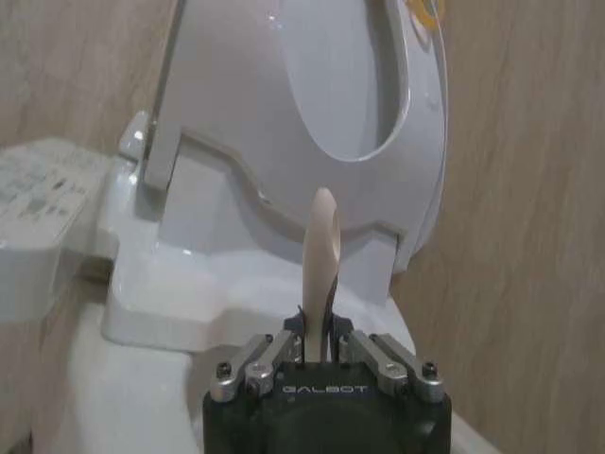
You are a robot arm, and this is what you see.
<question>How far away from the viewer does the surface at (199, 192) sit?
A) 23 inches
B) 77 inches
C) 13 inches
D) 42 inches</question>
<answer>C</answer>
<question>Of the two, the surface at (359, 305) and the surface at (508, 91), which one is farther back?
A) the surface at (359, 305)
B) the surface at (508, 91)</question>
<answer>B</answer>
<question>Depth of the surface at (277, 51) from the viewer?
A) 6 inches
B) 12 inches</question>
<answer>B</answer>
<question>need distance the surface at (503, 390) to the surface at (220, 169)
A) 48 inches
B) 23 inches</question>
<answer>B</answer>
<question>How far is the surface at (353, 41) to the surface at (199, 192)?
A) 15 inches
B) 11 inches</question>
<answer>B</answer>
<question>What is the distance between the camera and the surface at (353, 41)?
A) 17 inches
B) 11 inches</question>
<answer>A</answer>
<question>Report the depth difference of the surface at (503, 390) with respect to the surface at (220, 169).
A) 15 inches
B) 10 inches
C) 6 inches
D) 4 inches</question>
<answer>B</answer>
